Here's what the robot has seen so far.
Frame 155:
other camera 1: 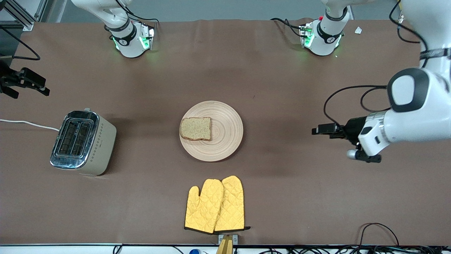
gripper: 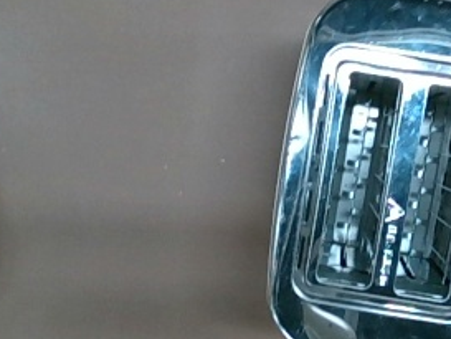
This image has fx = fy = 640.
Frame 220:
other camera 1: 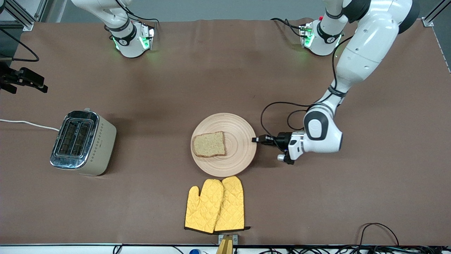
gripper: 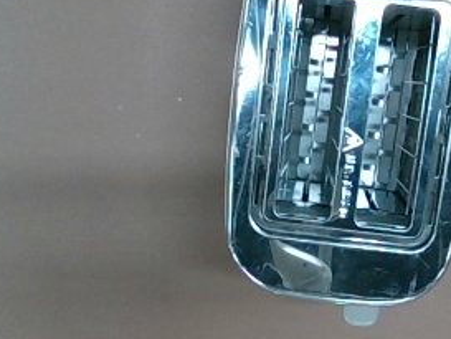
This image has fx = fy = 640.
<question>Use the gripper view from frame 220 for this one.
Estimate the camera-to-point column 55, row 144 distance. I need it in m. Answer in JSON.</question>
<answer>{"answer_m": 0.610}</answer>
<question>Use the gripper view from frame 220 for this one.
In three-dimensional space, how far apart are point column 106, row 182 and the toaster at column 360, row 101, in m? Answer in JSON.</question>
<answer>{"answer_m": 0.292}</answer>
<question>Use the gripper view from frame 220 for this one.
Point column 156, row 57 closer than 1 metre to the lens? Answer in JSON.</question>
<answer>{"answer": true}</answer>
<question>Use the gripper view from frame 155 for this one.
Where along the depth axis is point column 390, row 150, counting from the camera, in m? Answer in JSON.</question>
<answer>{"answer_m": 0.407}</answer>
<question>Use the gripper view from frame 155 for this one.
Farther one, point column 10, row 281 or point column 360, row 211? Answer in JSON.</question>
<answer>{"answer": "point column 10, row 281"}</answer>
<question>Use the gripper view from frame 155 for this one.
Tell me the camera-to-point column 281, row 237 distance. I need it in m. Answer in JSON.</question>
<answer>{"answer_m": 0.419}</answer>
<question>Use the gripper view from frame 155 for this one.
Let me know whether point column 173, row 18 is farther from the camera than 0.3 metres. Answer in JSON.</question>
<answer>{"answer": true}</answer>
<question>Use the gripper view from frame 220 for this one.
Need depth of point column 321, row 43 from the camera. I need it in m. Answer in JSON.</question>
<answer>{"answer_m": 0.498}</answer>
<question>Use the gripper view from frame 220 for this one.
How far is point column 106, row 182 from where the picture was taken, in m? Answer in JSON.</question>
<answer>{"answer_m": 0.607}</answer>
